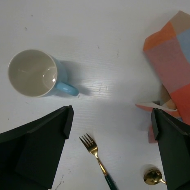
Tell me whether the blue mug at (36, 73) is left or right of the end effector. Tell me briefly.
That's left.

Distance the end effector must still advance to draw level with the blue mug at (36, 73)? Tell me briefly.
The blue mug at (36, 73): 6.1in.

